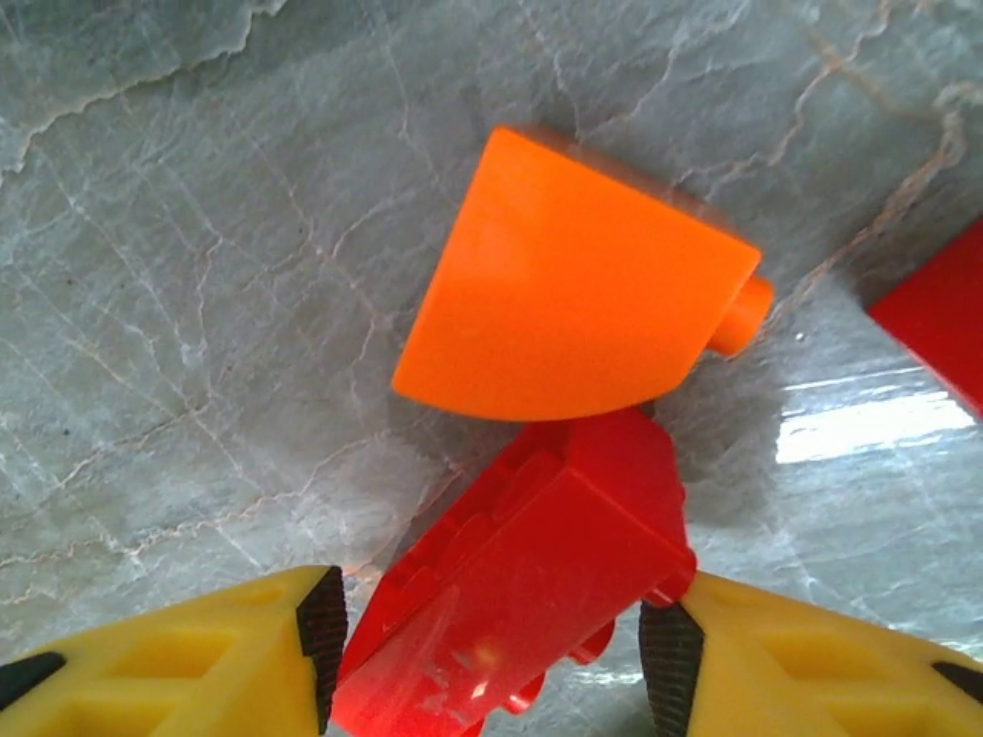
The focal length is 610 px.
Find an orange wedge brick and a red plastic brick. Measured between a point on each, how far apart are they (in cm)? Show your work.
Orange wedge brick: at (569, 300), depth ~ 6.1 cm
Red plastic brick: at (522, 591), depth ~ 7.8 cm
Offset across the image ~ 3.6 cm
Depth offset = 7.8 - 6.1 = 1.7 cm
Straight-line distance = sqrt(offset across the image**2 + depth offset**2) = sqrt(3.6**2 + 1.7**2) = 4.0 cm
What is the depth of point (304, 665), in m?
0.07
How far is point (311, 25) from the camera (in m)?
0.09
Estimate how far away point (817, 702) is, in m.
0.06
